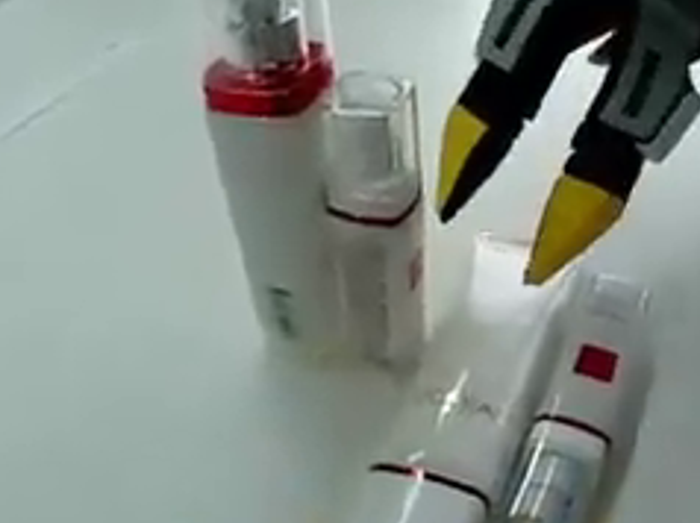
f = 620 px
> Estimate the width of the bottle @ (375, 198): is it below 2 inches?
yes
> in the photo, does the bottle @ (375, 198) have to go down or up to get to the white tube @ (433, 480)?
down
